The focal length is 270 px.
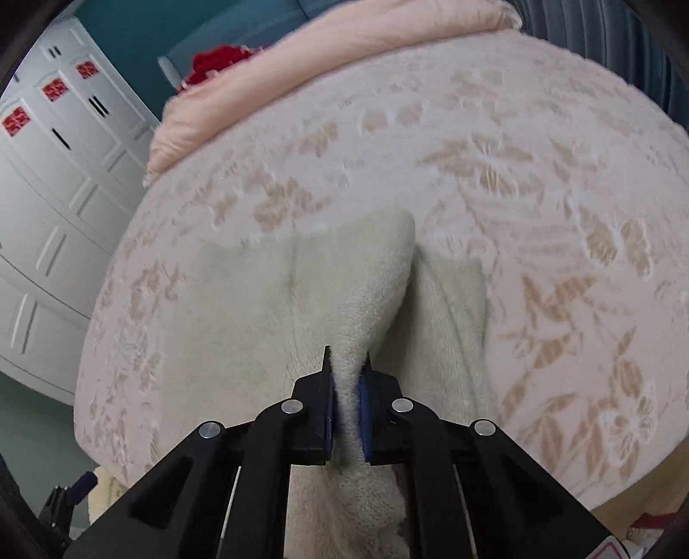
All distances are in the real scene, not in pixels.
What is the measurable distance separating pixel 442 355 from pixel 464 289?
61 mm

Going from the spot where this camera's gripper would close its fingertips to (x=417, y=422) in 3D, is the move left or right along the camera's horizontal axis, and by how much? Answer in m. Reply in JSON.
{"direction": "right", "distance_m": 0.021}

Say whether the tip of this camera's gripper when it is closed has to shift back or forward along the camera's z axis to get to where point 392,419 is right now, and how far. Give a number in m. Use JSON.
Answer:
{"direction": "back", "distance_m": 0.051}

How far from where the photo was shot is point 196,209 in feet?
1.72

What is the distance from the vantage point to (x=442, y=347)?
17.8 centimetres

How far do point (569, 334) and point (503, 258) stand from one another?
0.09m

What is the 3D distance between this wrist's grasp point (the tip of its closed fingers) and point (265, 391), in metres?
0.13

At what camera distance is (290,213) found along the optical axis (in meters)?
0.36

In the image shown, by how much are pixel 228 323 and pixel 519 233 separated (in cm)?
32.0

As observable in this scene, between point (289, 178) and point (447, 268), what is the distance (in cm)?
32.0

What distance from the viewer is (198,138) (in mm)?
788

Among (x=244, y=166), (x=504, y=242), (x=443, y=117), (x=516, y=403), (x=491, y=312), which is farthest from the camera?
(x=244, y=166)

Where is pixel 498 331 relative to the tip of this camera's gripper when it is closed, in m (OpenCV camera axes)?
(0.116, -0.004, 0.050)

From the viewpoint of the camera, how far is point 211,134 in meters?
0.79

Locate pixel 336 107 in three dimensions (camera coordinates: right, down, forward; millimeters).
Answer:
(-24, -441, 539)

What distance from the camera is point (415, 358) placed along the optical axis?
0.590ft

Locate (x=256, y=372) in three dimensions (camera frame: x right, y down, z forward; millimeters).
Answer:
(-85, 78, 234)

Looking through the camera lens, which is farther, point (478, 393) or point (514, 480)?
point (478, 393)

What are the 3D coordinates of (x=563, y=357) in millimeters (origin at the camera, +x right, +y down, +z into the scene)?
(162, 51, 146)

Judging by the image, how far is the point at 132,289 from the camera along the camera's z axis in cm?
47.7

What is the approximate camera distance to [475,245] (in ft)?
0.74

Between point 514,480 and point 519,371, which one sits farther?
point 519,371

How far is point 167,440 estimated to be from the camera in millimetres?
236

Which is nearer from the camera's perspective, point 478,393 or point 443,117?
point 478,393

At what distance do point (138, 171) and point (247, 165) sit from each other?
1560 mm

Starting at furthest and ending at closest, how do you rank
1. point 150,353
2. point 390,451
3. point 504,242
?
1. point 150,353
2. point 504,242
3. point 390,451

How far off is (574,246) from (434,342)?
17.2 centimetres
